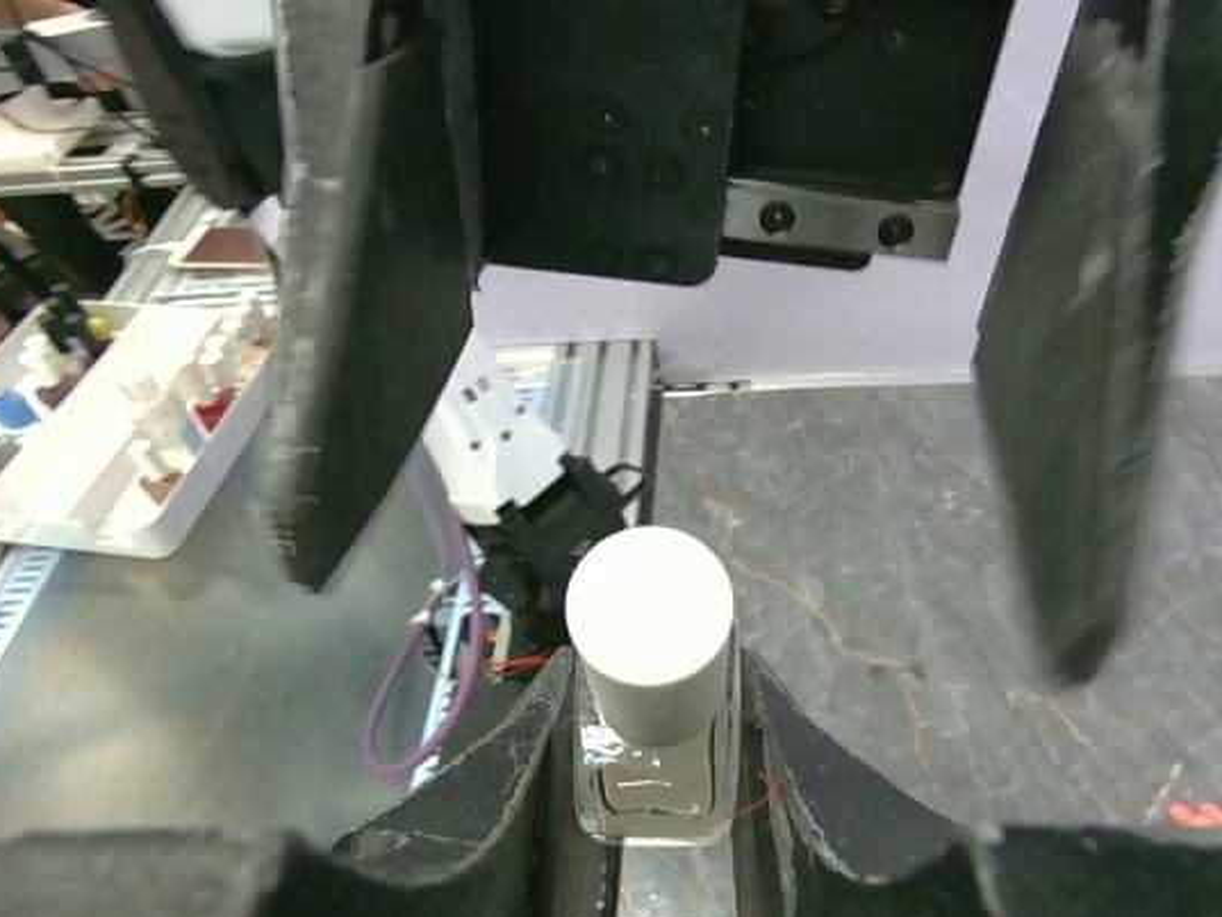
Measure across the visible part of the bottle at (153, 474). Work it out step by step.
True size ≈ 4.3 cm
Endpoints: (127, 448), (169, 490)
Apparent size = sqrt((169 - 127)^2 + (490 - 448)^2) = 59 px
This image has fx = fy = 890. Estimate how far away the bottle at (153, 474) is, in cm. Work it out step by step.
Distance = focal length * true size / apparent size = 890 * 4.3 / 59 = 64.9 cm
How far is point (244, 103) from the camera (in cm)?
39.0
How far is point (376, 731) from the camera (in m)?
0.584
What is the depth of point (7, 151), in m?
1.100
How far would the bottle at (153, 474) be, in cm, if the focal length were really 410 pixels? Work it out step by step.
Distance = focal length * true size / apparent size = 410 * 4.3 / 59 = 29.9 cm
